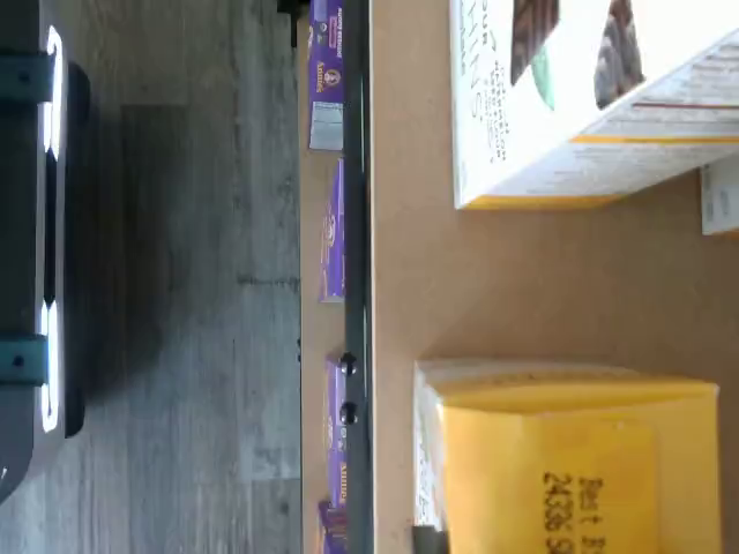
Are the camera and the brown shelf board at (462, 289) separated by more than 18 inches? True or false? -> false
Are the camera and the surface at (358, 176) separated by more than 20 inches? True or false? -> false
Are the camera and the surface at (288, 291) separated by more than 28 inches? True or false? -> true
Are the camera and the surface at (173, 446) separated by more than 66 inches? True or false? -> false
Are the camera and the surface at (613, 152) separated by more than 9.3 inches? True or false? -> false
